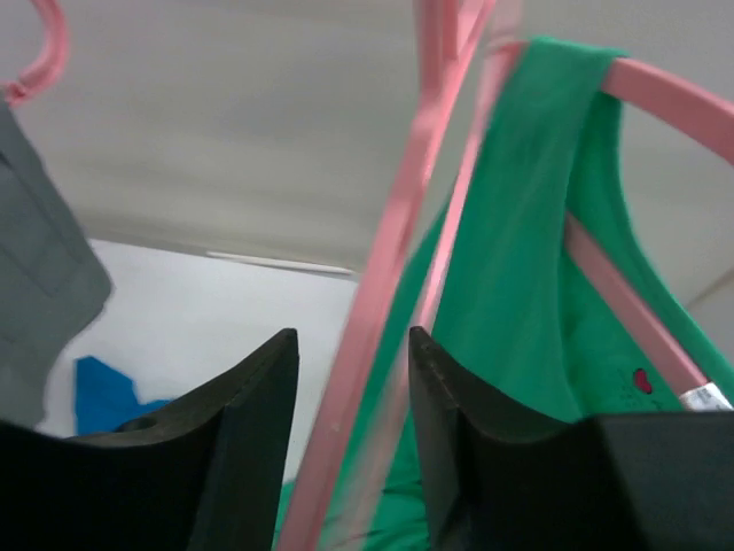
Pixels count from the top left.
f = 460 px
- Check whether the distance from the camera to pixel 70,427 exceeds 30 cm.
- Yes
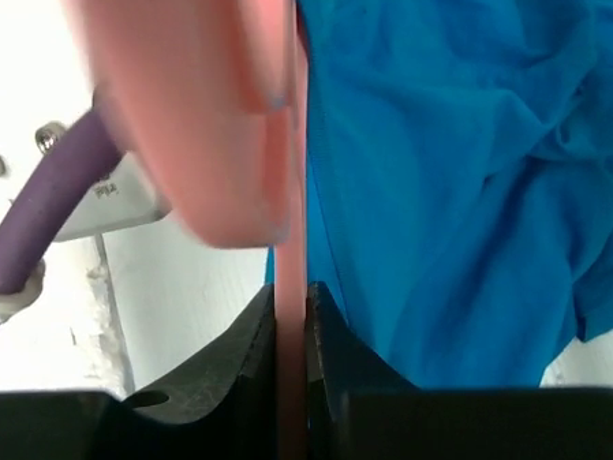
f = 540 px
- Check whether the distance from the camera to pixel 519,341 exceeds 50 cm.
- No
